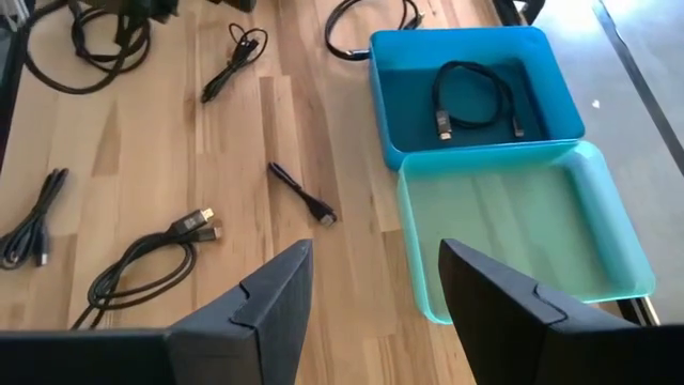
(1) If you stretched a string from the surface at (509, 138) straight to the surface at (98, 153), how long would it be?
Options: 55.6cm | 94.3cm
Solution: 55.6cm
(2) If you stretched a string from the surface at (44, 183) straight to the surface at (594, 52), how long would it be?
Options: 116.3cm | 226.1cm
Solution: 226.1cm
(3) If you stretched a string from the surface at (228, 104) straight to the surface at (260, 68), how long would it be?
Options: 7.5cm | 4.0cm
Solution: 7.5cm
